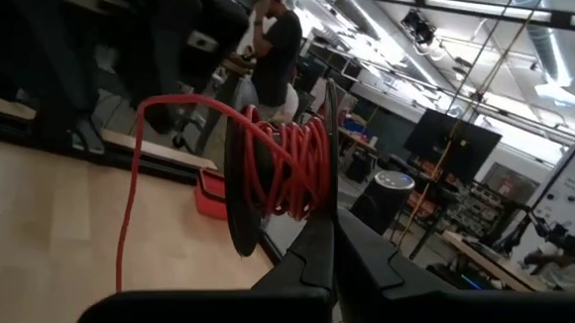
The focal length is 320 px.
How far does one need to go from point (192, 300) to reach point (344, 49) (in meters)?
5.820

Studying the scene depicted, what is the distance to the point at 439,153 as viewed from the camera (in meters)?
2.409

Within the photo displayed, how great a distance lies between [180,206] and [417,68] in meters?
5.164

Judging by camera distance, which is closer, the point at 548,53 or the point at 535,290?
the point at 535,290

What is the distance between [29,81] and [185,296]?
13.8 centimetres

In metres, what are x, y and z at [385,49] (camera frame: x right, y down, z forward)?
(1.572, -1.806, 5.118)

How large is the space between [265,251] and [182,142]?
105.05 inches

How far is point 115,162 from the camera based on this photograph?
619 millimetres

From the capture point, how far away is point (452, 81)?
4.811 metres

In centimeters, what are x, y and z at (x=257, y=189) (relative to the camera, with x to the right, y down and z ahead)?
(-1.0, 1.0, 11.3)

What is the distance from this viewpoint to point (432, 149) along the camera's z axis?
2485mm

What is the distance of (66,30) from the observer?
0.128 metres

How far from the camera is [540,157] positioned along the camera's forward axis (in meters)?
4.341

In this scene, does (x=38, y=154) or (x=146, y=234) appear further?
(x=38, y=154)

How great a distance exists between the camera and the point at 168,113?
0.153 meters

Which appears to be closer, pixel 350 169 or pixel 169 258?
pixel 169 258

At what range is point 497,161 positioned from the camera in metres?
4.693

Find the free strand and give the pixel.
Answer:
[129, 216]
